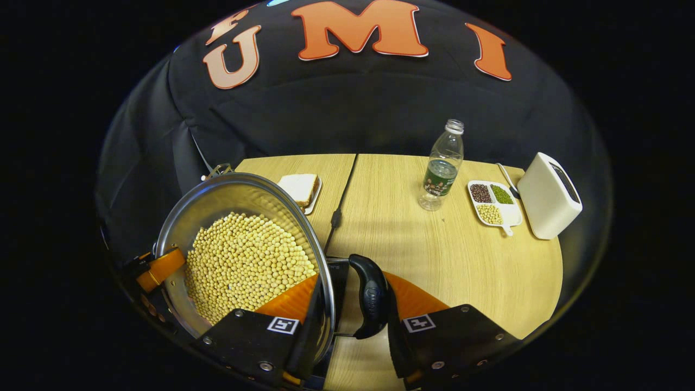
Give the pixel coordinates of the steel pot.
(228,193)
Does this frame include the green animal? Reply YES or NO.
NO.
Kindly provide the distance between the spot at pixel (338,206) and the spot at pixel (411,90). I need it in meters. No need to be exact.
0.45
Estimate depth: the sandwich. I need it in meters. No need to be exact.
0.43
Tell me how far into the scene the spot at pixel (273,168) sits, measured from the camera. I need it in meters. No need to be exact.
0.61
